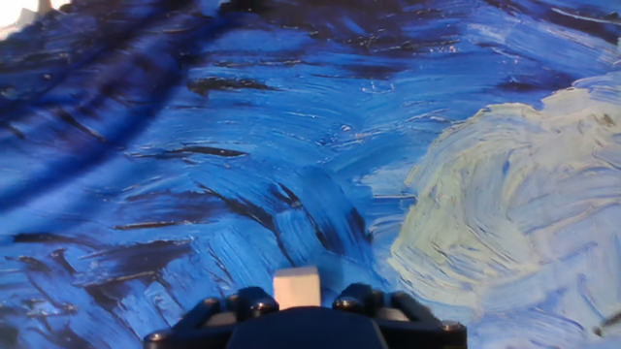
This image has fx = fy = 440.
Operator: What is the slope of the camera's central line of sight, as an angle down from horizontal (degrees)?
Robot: 89
